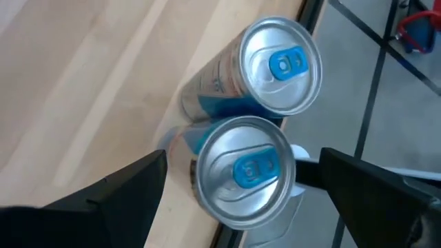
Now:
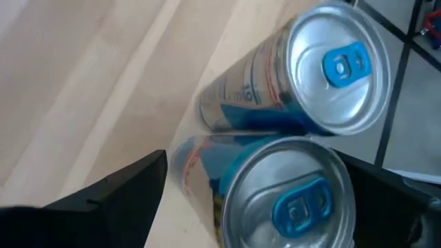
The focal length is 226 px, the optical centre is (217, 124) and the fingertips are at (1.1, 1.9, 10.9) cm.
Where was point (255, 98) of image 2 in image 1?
[221, 88]
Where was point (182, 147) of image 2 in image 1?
[167, 135]
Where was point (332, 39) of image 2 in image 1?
[277, 43]
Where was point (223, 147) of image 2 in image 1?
[197, 128]
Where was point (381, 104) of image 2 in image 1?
[317, 93]
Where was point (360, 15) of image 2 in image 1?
[298, 26]
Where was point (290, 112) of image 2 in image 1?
[244, 98]
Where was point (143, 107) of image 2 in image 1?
[131, 100]
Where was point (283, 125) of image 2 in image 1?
[243, 110]
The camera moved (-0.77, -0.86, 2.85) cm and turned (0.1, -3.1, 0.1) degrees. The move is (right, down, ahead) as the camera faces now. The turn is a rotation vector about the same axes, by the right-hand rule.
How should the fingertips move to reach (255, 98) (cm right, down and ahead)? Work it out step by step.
Match in image 1: (221, 88)
Lens distortion: small
Without the rotation = (221, 88) rotated by (-0.1, 3.1, -0.1) degrees = (233, 88)
Disparity in x = 233 - 255 = -22 px
Pixels from centre = 233 - 217 = 16 px
Depth = (focal length × move right - pixels from centre × move ahead) / disparity = (226 × (-0.77) - 16 × 2.85) / (-22) = (-174.02 - 45.6) / (-22) = -219.62 / (-22) = 10.0 cm
Right of the camera = (x - centre x) × depth / focal length = (255 - 217) × 10.0 / 226 = 1.7 cm
Down from the camera = (y - centre y) × depth / focal length = (98 - 124) × 10.0 / 226 = -1.2 cm
From the fingertips = (right, down, depth) - fingertips = (1.7, -1.2, 10.0) - (1.1, 1.9, 10.9) = (0.6, -3.1, -0.9) cm
If I closed now, would that point be between the fingertips? no
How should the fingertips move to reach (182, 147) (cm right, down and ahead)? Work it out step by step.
Match in image 1: (167, 135)
Lens distortion: small, but the point shifts too little to triangulate reliably
Estimated depth ≈ 19.3 cm
Right of the camera = (x - centre x) × depth / focal length = (182 - 217) × 19.3 / 226 = -3.0 cm
Down from the camera = (y - centre y) × depth / focal length = (147 - 124) × 19.3 / 226 = 2.0 cm
From the fingertips = (right, down, depth) - fingertips = (-3.0, 2.0, 19.3) - (1.1, 1.9, 10.9) = (-4.1, 0.1, 8.4) cm
If I closed now, would that point be between the fingertips? no
